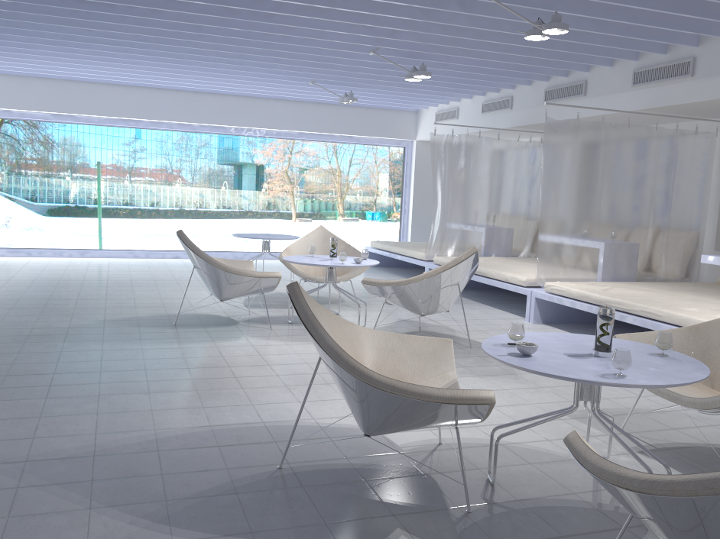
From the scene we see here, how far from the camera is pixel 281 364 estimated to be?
14.1 ft

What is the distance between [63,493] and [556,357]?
6.08ft

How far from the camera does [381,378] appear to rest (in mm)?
2271

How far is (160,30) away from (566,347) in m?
5.09

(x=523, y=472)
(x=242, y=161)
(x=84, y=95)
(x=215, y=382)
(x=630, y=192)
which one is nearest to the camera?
(x=523, y=472)

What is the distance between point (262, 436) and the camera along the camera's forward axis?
3.05 meters

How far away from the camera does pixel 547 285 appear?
602cm

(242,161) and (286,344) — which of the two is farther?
(242,161)

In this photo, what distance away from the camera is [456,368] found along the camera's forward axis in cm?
444

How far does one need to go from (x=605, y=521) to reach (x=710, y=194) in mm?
5408

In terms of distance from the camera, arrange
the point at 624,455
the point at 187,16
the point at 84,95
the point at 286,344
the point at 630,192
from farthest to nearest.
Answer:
the point at 84,95, the point at 630,192, the point at 187,16, the point at 286,344, the point at 624,455

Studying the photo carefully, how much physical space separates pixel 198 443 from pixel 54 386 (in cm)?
117

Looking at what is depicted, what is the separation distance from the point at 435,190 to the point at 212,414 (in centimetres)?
547

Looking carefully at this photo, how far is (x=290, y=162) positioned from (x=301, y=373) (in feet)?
27.9

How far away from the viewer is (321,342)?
239cm

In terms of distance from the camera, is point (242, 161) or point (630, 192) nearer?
point (630, 192)

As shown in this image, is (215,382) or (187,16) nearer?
(215,382)

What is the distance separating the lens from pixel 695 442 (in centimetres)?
326

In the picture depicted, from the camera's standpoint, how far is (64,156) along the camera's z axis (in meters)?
10.9

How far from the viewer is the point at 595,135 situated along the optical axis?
246 inches

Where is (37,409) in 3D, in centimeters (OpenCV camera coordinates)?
(-155, 68, 324)

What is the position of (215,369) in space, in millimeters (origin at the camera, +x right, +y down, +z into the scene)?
(-877, 612, 4109)

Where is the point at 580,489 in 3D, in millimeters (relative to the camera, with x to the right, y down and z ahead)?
(860, 861, 2650)
